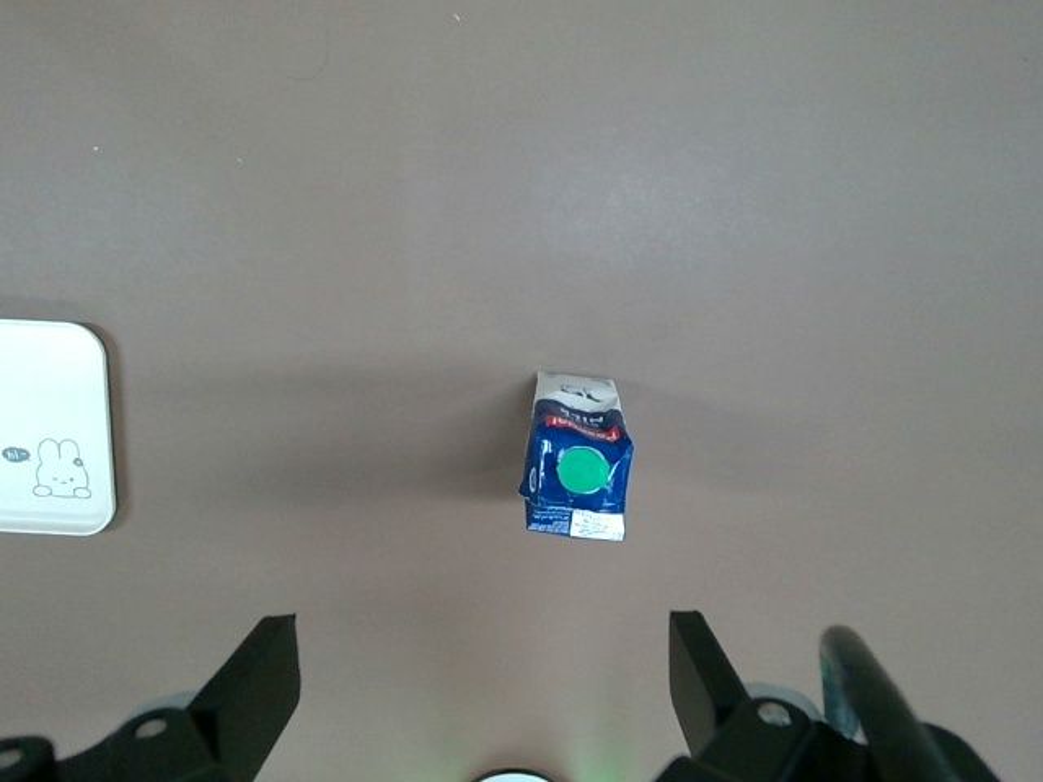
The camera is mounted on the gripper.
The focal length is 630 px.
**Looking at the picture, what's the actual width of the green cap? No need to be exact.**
Approx. 4 centimeters.

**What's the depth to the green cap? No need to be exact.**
Approx. 43 centimeters.

